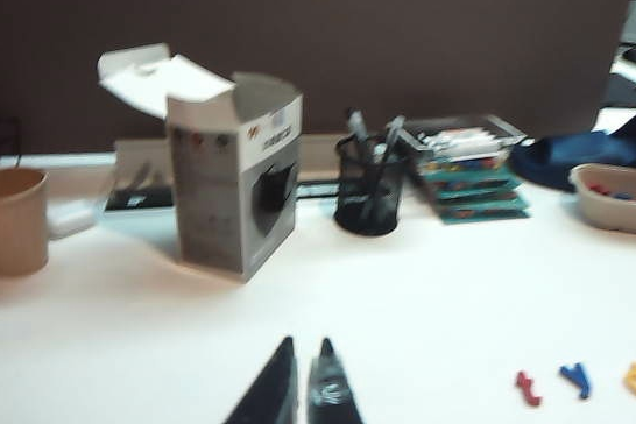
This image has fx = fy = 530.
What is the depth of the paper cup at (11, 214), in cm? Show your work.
True span ≈ 10.8 cm
Opposite edges: (11, 168), (11, 275)
Apparent span = 275 - 168 = 107 px
Depth = focal length · true span / apparent span = 530 · 10.8 / 107 = 53.5 cm
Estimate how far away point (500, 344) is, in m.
0.490
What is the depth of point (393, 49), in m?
0.789
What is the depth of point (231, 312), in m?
0.507
